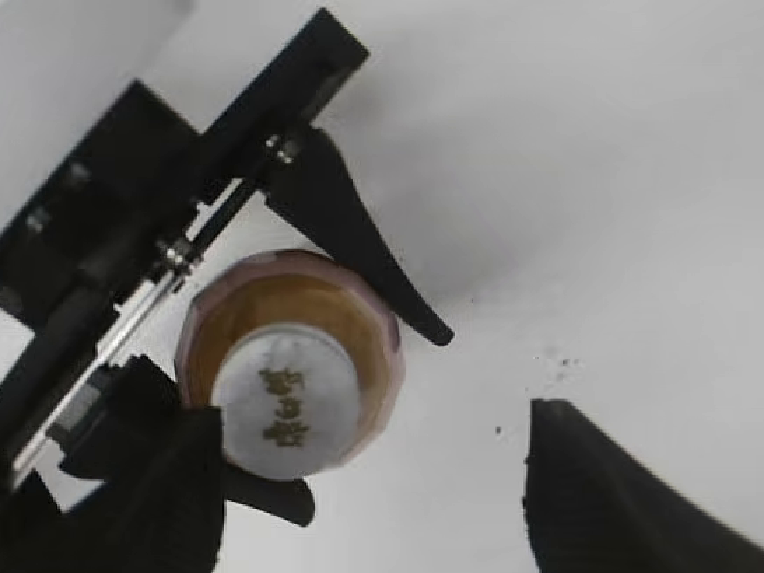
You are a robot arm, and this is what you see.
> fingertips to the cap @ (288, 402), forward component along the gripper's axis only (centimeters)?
0.6 cm
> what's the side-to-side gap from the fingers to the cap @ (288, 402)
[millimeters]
left by 16 mm
